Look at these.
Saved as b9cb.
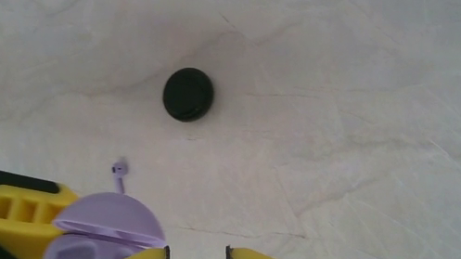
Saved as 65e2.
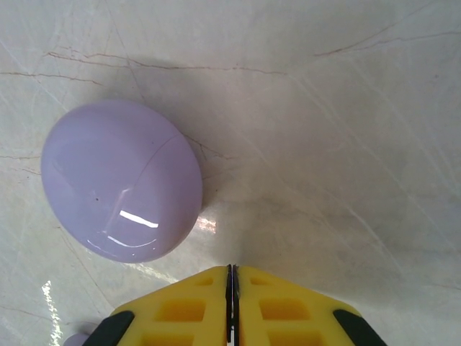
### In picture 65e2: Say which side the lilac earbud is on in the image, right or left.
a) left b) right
a)

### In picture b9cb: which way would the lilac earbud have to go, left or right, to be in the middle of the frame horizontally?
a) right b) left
a)

